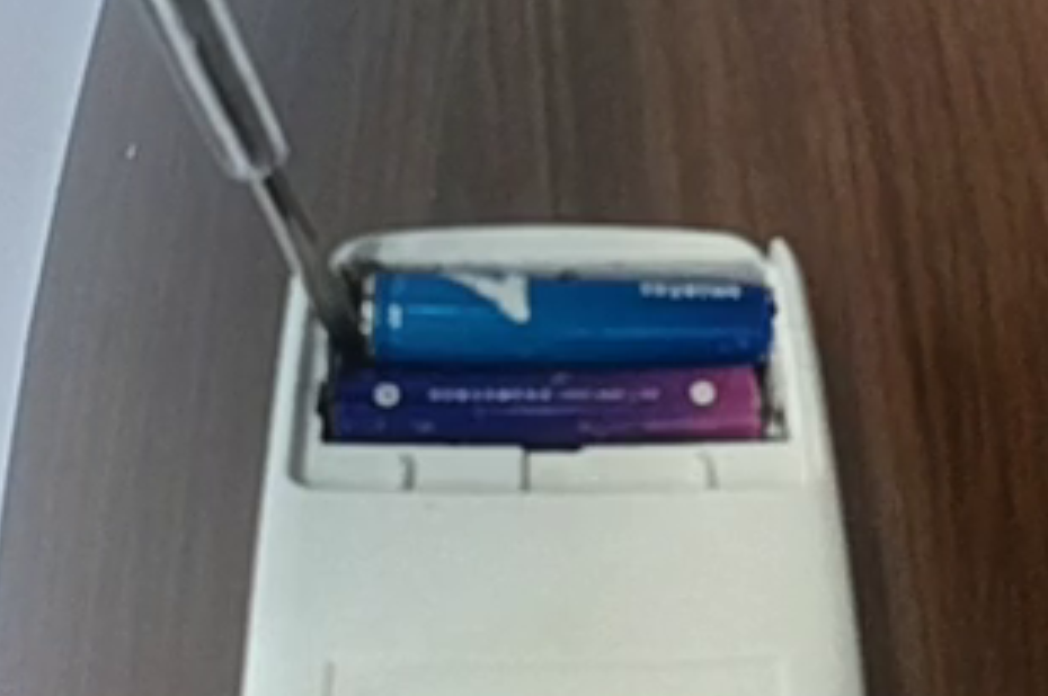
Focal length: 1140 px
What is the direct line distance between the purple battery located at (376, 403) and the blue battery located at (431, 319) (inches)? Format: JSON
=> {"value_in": 0.4}
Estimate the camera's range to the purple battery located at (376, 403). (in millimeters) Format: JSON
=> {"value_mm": 106}
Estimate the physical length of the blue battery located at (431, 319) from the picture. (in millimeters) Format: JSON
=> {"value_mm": 41}
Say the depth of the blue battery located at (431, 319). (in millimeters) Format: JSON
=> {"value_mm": 112}
